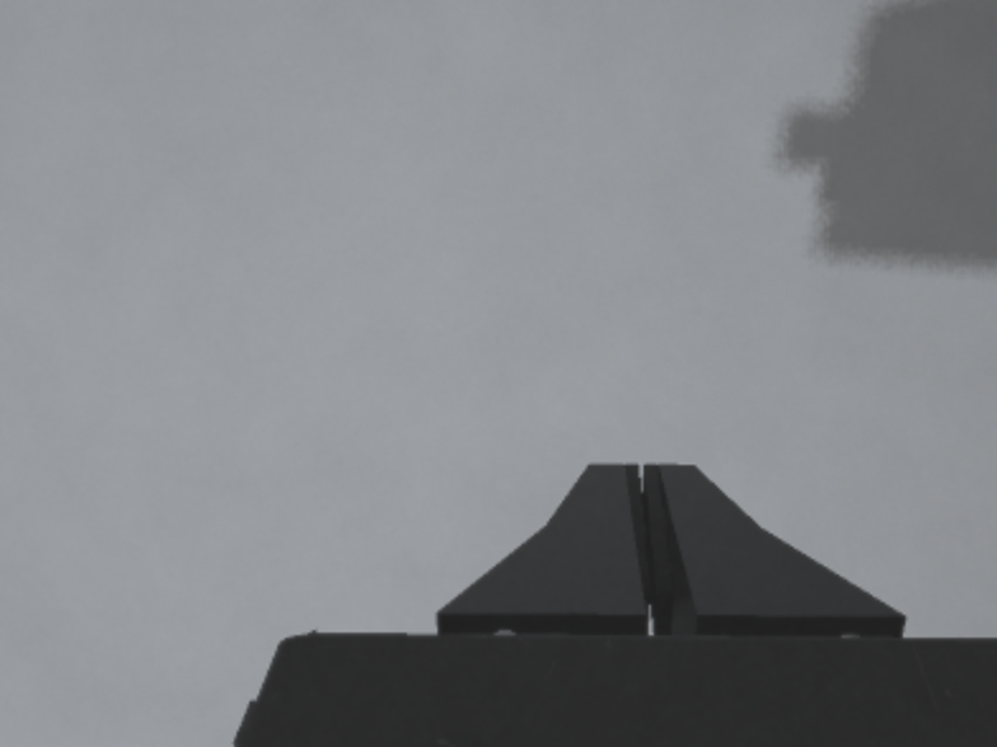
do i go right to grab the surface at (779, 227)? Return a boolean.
true

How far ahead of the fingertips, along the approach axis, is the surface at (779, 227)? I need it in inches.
3.7 in

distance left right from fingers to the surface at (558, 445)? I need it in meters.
left 0.016 m

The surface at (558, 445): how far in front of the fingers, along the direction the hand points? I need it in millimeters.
83 mm

